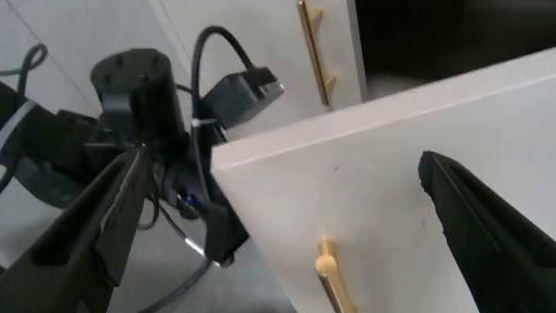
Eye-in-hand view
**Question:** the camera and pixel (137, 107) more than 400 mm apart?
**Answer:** No.

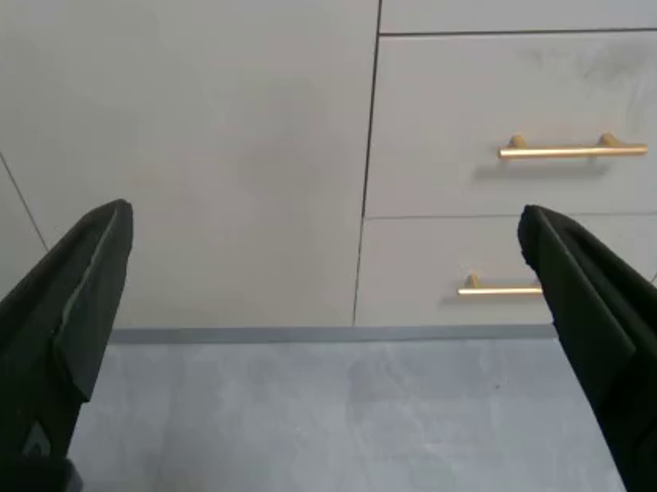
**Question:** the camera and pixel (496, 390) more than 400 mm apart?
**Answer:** Yes.

